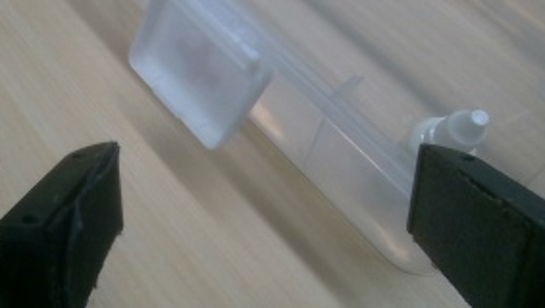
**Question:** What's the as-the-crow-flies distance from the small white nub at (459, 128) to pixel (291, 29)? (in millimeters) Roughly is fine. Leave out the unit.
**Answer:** 139

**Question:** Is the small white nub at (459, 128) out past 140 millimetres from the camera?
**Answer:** yes

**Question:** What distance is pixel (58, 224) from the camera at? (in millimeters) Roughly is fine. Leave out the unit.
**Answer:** 65

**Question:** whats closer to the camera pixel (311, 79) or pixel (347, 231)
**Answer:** pixel (311, 79)

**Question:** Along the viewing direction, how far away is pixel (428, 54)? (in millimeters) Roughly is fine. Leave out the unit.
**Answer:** 278

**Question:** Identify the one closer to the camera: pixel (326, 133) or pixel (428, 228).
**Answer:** pixel (428, 228)

